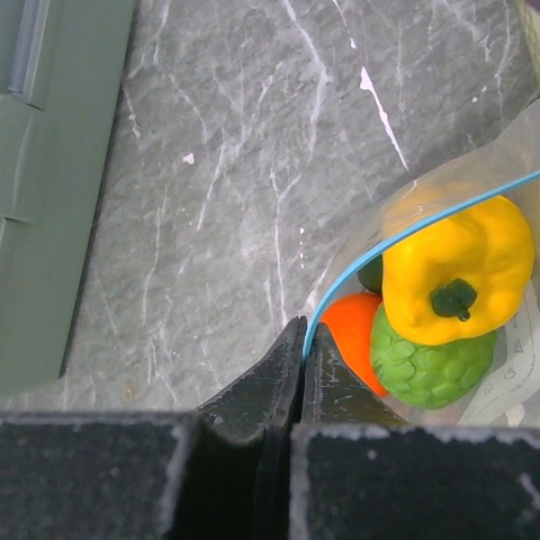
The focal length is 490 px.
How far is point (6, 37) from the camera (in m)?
0.367
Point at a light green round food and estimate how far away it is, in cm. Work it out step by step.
Position in the image: (425, 376)
Endpoints: (371, 349), (483, 376)
Size in pixels = √((483 - 371)² + (376 - 349)²) = 115 px
True size ≈ 6.2 cm
Distance from the camera = focal length × true size / size in pixels = 490 × 6.2 / 115 = 26.4 cm
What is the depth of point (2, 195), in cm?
36.3
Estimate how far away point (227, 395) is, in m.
0.089
